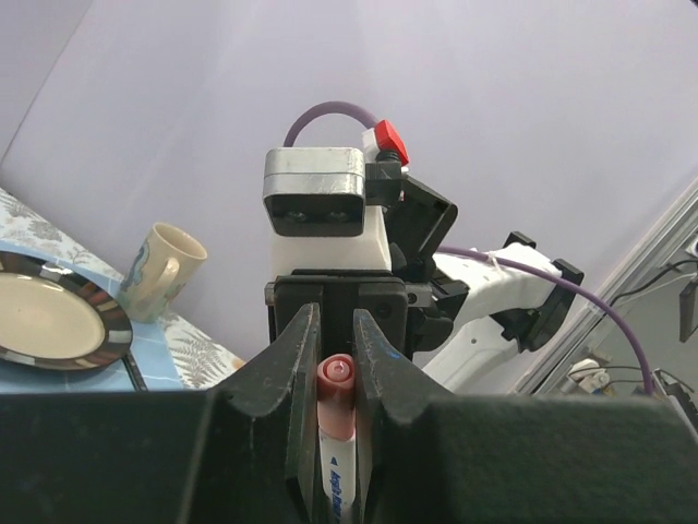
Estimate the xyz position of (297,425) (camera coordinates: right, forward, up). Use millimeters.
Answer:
(-7, 72, -27)

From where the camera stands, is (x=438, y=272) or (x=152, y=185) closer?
(x=438, y=272)

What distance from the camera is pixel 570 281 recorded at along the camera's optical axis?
1.508 feet

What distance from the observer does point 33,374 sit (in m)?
0.443

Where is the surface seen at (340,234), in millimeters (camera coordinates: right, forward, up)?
(0, 198, 15)

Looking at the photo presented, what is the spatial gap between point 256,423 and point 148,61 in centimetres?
86.7

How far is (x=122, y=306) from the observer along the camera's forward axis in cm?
64.7

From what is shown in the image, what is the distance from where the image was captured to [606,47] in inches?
27.47

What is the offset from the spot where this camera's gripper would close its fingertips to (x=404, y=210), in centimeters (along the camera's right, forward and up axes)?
(4.0, 11.1, 5.2)

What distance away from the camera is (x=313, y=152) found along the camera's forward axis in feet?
0.574

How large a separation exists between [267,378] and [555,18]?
83.2cm

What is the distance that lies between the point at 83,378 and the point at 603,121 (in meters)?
0.860

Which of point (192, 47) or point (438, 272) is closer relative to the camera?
point (438, 272)

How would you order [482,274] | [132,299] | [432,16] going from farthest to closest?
[432,16] > [132,299] > [482,274]

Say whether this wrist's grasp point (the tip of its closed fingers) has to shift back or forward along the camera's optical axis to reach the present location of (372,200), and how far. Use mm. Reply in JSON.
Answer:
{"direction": "forward", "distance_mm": 43}

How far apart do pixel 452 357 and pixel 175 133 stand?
0.608m

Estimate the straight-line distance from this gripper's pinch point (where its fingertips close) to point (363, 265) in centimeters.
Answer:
6.2

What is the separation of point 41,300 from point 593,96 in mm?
886

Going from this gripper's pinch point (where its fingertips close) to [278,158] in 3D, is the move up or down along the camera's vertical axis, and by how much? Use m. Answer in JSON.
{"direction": "up", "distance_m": 0.061}

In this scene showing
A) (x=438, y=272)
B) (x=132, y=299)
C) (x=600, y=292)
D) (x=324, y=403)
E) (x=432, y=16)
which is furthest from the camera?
(x=600, y=292)

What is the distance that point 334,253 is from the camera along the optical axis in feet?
0.672

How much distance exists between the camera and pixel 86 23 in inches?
29.37

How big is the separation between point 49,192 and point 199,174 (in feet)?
0.953

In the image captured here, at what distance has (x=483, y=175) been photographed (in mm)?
742

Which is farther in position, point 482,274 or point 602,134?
point 602,134

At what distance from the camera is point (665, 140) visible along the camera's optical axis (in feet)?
2.341

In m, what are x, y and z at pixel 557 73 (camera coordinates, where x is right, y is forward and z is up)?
(0.364, 0.708, 0.321)
